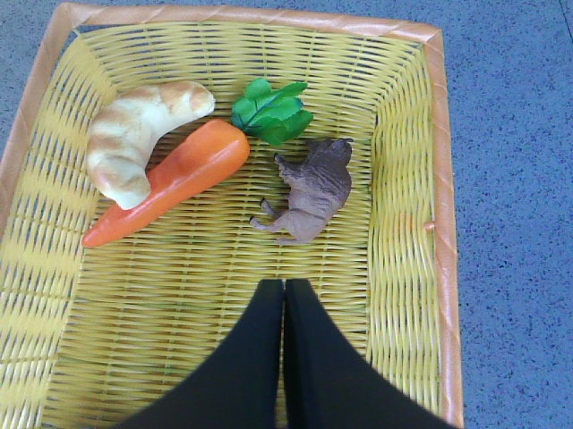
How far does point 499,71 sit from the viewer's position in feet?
1.278

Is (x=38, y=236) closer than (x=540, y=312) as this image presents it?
Yes

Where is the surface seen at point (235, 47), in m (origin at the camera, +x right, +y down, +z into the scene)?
(-0.037, -0.121, 0.341)

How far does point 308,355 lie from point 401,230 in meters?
0.246

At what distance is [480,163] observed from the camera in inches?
14.37

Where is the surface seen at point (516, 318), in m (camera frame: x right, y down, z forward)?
(0.172, 0.085, 0.330)

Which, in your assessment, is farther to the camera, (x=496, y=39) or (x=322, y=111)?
(x=496, y=39)

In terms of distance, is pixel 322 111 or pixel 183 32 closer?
pixel 183 32

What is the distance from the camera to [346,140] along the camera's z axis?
13.50 inches

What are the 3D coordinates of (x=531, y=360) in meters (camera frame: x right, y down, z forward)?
(0.179, 0.113, 0.322)

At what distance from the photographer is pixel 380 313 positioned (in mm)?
311

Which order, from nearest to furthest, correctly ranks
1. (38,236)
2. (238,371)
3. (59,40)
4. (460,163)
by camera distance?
(238,371), (38,236), (59,40), (460,163)

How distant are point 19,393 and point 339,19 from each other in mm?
335

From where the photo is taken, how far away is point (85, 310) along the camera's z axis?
1.054 ft

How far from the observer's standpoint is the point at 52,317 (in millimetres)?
306

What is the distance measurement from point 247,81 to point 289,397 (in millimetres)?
299

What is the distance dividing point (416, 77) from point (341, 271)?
0.509ft

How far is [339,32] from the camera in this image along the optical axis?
0.330 metres

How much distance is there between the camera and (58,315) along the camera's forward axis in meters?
0.310

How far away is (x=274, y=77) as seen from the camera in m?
0.357

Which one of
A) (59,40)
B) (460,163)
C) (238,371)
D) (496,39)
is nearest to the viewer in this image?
(238,371)

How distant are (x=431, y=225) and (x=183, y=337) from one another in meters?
0.189

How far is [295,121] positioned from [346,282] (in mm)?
132
